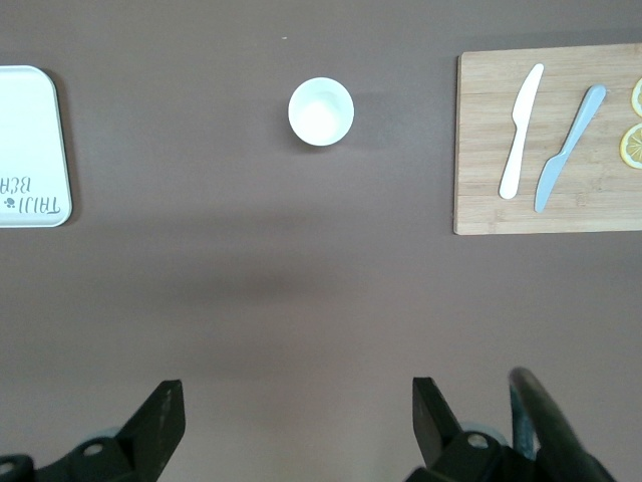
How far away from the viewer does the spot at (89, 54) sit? 52.4 centimetres.
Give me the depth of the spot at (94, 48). 52.2 centimetres.
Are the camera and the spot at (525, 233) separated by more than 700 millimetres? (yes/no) No.
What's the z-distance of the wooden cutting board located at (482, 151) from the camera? 51.5 centimetres.
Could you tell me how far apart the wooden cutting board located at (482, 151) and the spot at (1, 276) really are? 73.0 centimetres.
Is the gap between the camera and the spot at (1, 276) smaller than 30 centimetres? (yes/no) No.
